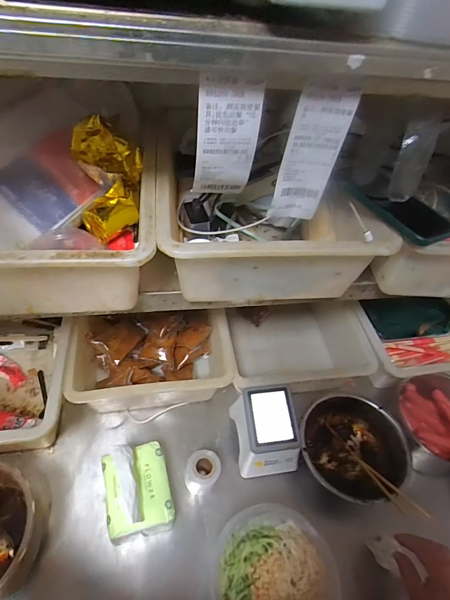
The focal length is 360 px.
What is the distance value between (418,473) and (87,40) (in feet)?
2.52

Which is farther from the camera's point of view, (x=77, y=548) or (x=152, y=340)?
(x=152, y=340)

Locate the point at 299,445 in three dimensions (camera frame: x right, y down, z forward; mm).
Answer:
(122, 237, 585)

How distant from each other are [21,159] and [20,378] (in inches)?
15.88

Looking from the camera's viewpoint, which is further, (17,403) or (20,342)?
(20,342)

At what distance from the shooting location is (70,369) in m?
0.58

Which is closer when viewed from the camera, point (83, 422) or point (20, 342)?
point (83, 422)

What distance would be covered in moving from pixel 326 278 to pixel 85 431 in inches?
18.96

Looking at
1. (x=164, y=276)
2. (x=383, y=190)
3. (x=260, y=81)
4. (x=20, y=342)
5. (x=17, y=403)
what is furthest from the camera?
(x=20, y=342)

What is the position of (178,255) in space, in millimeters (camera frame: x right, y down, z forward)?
(-48, -46, 367)

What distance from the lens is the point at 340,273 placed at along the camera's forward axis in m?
0.45

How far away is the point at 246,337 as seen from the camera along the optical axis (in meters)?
0.81

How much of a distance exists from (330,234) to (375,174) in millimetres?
119

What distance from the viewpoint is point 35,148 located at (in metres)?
0.47

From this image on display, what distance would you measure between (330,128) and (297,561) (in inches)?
21.04

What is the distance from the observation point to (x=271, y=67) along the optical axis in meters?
0.28

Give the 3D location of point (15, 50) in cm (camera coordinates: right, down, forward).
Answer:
(-14.1, -16.8, 24.1)

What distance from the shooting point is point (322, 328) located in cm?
82.6

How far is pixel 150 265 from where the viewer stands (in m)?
0.49

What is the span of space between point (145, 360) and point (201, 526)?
0.29 m

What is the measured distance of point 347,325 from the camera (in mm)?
746

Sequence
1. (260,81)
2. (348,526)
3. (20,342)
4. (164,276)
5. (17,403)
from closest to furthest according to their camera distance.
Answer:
(260,81), (164,276), (348,526), (17,403), (20,342)

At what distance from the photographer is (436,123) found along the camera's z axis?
0.35m
